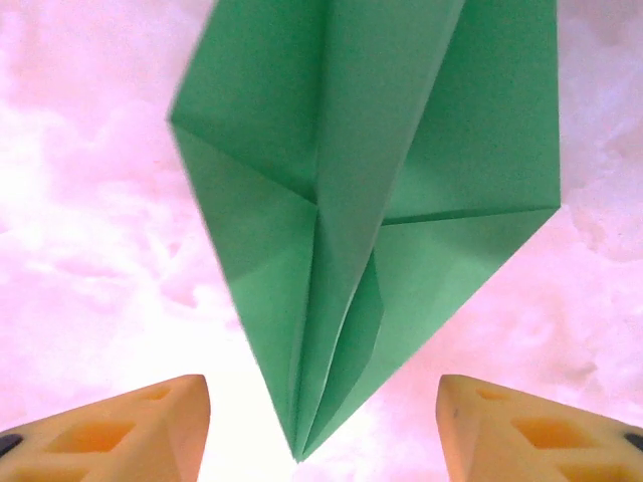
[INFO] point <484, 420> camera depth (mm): 70
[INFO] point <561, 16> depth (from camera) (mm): 118
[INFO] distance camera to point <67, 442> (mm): 65
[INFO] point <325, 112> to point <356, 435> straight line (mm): 125
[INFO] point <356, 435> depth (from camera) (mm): 159
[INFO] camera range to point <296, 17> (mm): 100
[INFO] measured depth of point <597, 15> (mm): 118
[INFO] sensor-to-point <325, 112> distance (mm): 107
